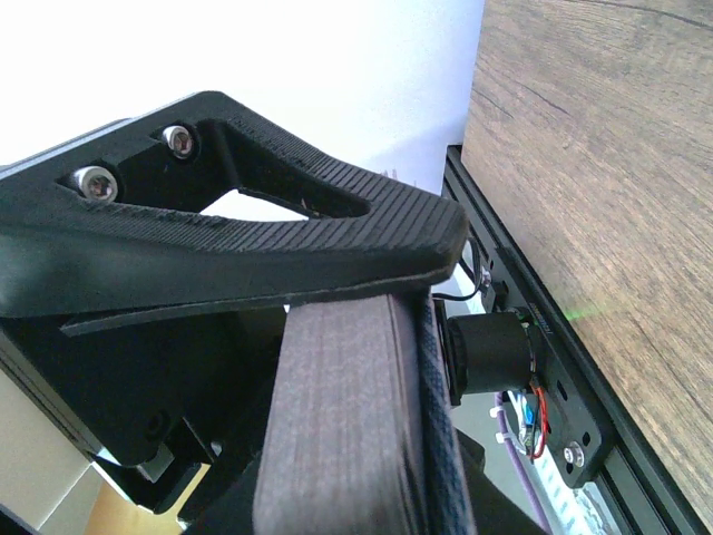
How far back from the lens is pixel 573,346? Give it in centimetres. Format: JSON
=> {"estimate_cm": 30}
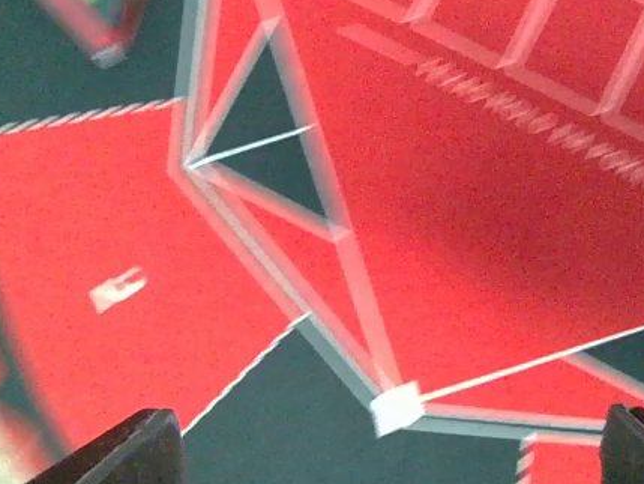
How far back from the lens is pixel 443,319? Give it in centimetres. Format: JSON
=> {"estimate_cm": 20}
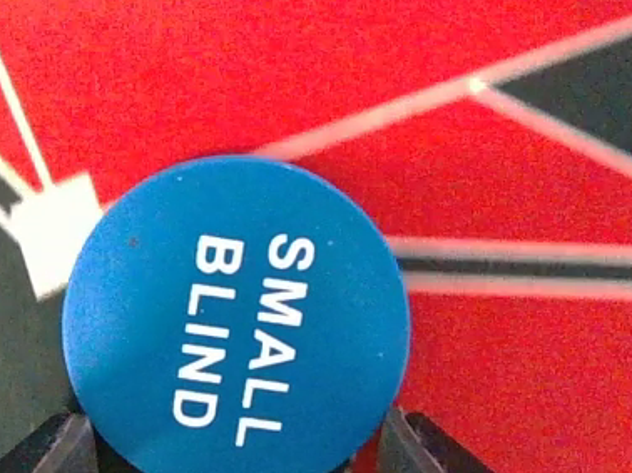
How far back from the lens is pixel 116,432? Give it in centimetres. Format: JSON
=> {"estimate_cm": 9}
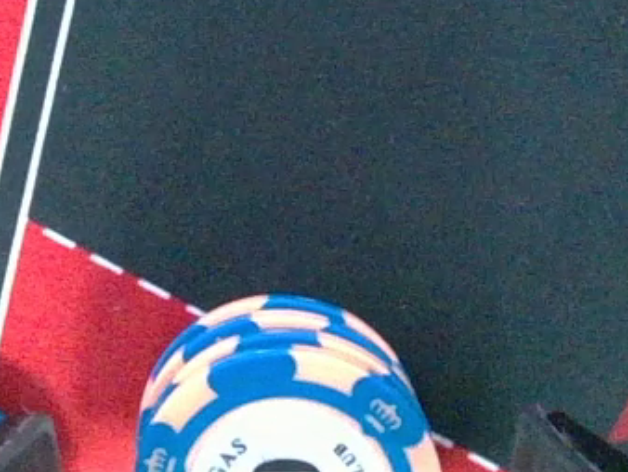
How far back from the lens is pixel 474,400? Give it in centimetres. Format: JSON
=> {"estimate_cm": 11}
